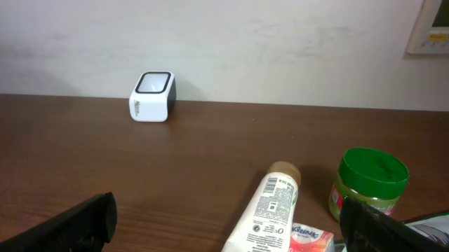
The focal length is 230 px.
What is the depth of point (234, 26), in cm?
54.0
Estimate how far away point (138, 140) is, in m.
0.47
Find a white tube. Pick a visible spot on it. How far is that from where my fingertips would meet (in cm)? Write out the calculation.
Where the fingertips would meet: at (222, 208), depth ~ 9.5 cm
White tube: at (261, 232), depth ~ 23.6 cm
Ahead = object depth - fingertip depth = 23.6 - 9.5 = 14.1 cm
Right of the fingertips ~ 4.1 cm
Down from the fingertips ~ 7.7 cm
Straight-line distance = sqrt(ahead**2 + right**2 + down**2) = sqrt(14.1**2 + 4.1**2 + 7.7**2) = 16.6 cm
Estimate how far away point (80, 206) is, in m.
0.08
